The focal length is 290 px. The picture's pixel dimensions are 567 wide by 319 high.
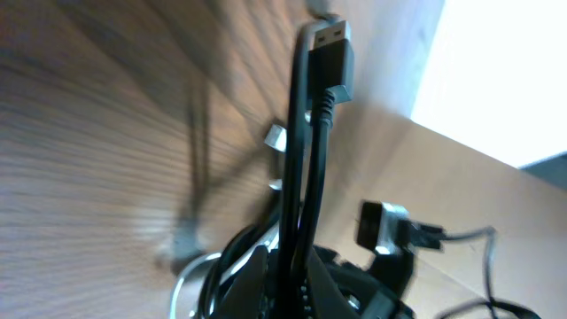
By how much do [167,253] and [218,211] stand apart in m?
0.04

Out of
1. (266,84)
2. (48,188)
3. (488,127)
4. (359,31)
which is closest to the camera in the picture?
(48,188)

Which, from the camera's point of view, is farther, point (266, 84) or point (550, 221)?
point (550, 221)

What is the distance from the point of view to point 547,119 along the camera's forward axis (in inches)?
25.21

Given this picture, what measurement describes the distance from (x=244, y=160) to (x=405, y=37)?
0.30 m

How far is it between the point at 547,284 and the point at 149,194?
1.17 meters

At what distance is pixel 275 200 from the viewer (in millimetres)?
251

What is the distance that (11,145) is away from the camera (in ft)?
0.23

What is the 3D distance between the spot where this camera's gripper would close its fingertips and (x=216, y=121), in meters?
0.07

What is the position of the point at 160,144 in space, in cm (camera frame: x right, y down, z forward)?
(-4.7, -0.6, 10.8)

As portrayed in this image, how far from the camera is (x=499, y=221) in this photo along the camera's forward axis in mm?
904

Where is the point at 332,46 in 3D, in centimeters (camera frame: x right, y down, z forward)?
(1.7, -4.2, 10.6)

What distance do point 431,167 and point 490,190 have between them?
18.6 cm

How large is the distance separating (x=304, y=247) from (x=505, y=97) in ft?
2.54

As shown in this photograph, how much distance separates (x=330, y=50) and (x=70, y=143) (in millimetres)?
88

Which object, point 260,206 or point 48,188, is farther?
point 260,206

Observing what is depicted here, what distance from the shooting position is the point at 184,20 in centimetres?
9.0

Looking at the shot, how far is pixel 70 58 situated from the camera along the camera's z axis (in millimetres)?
70

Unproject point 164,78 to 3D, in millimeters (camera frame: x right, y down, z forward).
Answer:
(-40, -27, 95)

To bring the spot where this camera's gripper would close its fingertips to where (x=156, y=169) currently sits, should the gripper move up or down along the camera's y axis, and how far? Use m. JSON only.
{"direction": "up", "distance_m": 0.030}

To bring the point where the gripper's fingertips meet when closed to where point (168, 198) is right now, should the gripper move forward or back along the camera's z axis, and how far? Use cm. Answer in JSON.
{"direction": "forward", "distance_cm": 3.3}

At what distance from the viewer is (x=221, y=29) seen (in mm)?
105

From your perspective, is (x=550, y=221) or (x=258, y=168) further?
(x=550, y=221)

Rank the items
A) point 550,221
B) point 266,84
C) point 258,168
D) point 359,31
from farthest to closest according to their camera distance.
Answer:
point 550,221
point 359,31
point 258,168
point 266,84

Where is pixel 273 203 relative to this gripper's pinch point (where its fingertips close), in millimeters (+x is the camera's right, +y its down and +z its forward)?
(-10, 4, 152)

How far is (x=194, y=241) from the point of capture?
16.6cm

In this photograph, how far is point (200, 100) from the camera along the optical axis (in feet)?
0.38
